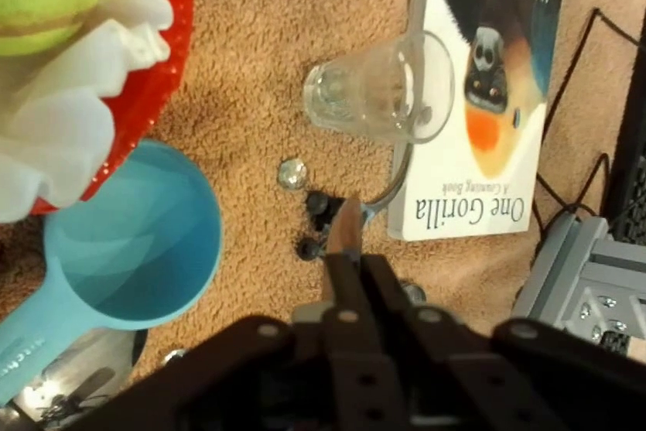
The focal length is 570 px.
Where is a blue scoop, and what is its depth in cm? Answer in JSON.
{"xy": [133, 241], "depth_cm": 24.3}
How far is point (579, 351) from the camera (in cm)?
11.3
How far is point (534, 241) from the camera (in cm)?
48.9
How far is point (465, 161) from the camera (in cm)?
38.1
